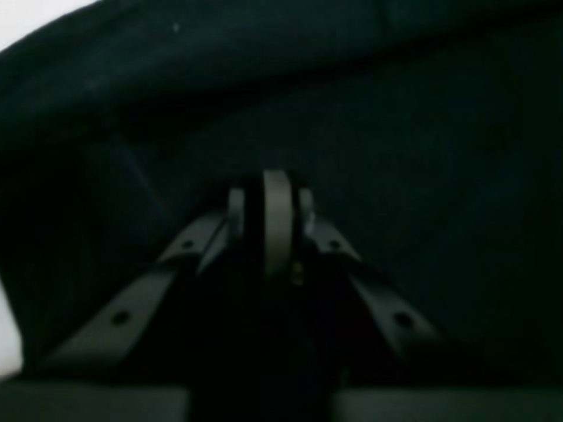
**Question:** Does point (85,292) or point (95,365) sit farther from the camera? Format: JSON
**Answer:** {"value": "point (85,292)"}

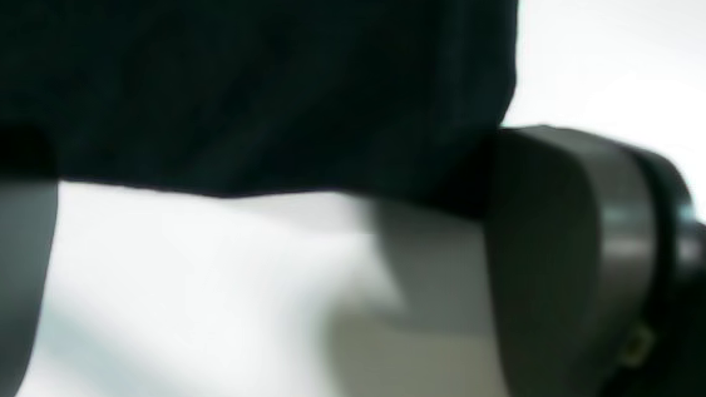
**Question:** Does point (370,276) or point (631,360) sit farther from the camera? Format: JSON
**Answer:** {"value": "point (370,276)"}

